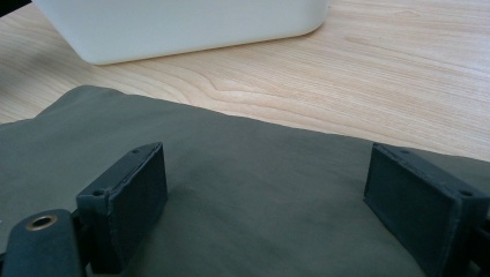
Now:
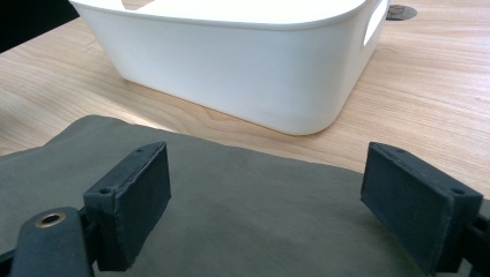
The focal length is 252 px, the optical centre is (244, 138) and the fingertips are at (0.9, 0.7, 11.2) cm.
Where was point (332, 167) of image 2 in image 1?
[351, 139]
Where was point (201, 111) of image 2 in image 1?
[204, 81]
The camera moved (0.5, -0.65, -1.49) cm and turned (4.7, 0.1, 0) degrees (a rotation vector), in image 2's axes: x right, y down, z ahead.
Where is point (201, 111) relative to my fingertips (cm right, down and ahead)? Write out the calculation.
Same point in image 1: (204, 81)
Lens distortion: small
Corrected for the turn = (204, 81) rotated by (-4.7, -0.1, 0) degrees = (204, 102)
Disparity in y = 102 - 111 = -9 px, too small to triangulate
Estimated depth ≈ 24.1 cm
Right of the camera = (x - centre x) × depth / focal length = (201 - 244) × 24.1 / 252 = -4.1 cm
Down from the camera = (y - centre y) × depth / focal length = (111 - 138) × 24.1 / 252 = -2.6 cm
From the fingertips = (right, down, depth) - fingertips = (-4.1, -2.6, 24.1) - (0.9, 0.7, 11.2) = (-5.0, -3.3, 12.9) cm
If I closed now, would that point be between the fingertips? no
